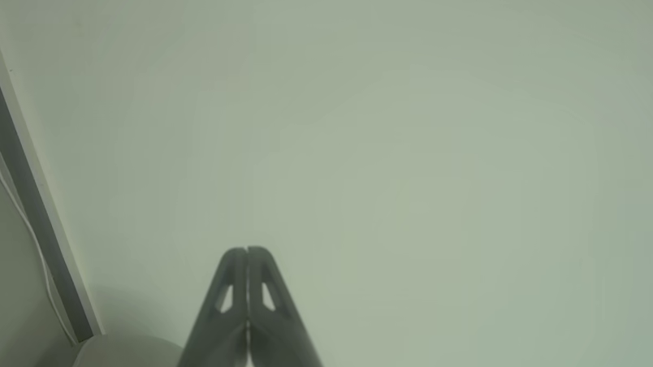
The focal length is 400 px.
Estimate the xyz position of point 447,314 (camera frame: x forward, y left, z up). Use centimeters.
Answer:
(93.3, -27.7, -30.0)

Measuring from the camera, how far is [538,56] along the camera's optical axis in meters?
0.724

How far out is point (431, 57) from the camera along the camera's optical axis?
708 mm

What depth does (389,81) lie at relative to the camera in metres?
0.716

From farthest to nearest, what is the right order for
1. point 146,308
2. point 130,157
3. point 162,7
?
point 146,308 → point 130,157 → point 162,7

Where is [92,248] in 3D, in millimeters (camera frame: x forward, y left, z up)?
(796, 510, -138)

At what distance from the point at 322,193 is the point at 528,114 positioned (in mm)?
378

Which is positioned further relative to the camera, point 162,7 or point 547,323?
point 547,323

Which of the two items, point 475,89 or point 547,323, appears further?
point 547,323

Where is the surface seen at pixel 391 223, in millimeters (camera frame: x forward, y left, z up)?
(828, -131, -82)

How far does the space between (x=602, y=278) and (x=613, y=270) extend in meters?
0.026

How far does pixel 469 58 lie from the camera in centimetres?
71.4

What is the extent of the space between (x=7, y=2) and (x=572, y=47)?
92.3 centimetres

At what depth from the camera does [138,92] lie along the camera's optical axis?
67.7cm

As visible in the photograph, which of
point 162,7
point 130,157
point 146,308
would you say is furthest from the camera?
point 146,308

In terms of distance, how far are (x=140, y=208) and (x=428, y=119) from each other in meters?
0.575

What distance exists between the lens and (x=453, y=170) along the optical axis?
793 millimetres

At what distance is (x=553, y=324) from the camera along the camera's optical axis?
951 millimetres

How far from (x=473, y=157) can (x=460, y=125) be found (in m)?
0.069

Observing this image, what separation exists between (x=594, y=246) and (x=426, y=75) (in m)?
0.509

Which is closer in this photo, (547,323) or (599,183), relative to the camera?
(599,183)

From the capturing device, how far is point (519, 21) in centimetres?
69.8

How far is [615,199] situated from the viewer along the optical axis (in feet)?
2.749
